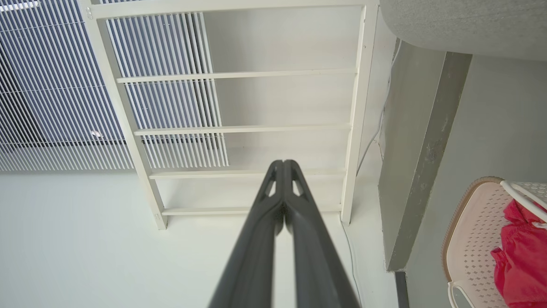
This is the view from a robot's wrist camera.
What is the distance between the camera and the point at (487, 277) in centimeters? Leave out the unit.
45.5
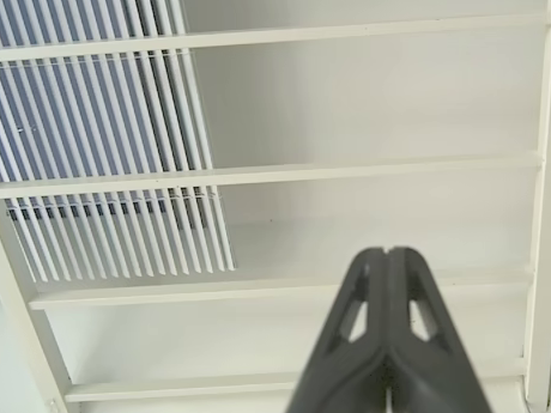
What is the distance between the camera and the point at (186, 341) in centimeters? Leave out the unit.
109.2
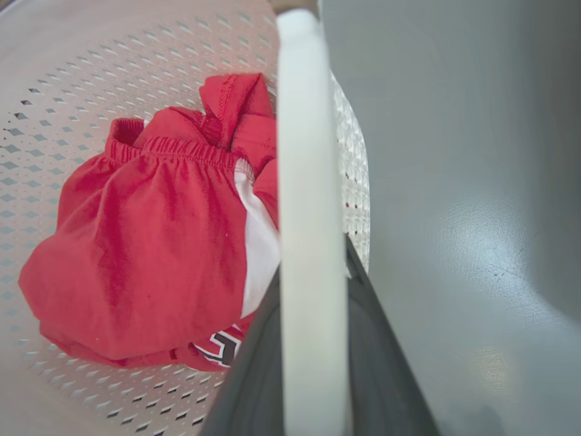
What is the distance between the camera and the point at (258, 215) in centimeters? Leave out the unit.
16.0
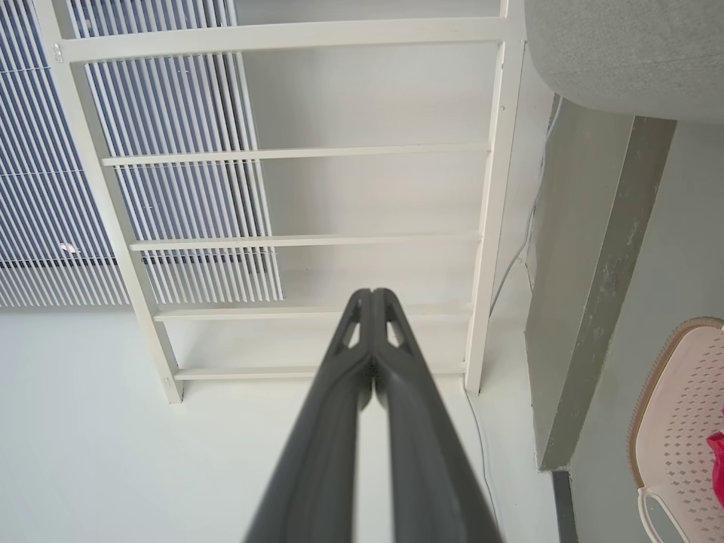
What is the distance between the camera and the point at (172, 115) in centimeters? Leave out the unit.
77.1
